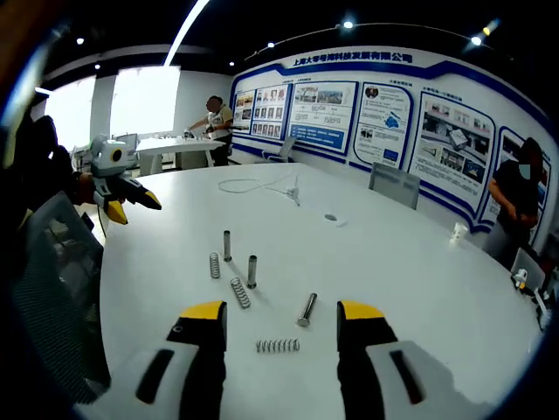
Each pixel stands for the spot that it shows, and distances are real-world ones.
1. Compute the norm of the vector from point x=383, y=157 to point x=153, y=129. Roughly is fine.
468 cm
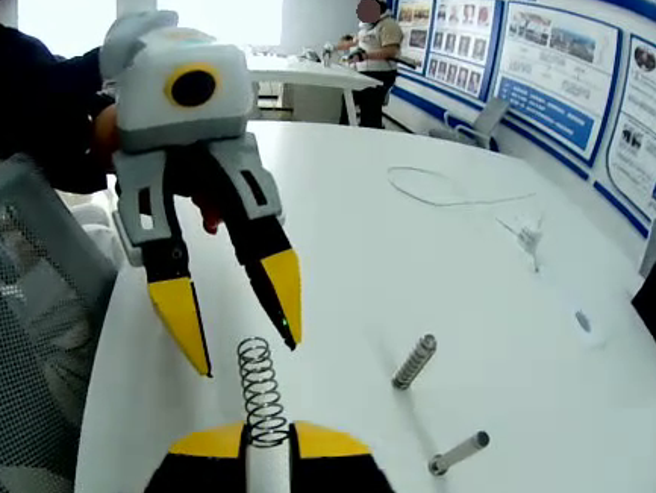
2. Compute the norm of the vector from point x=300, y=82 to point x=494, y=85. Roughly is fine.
178 cm
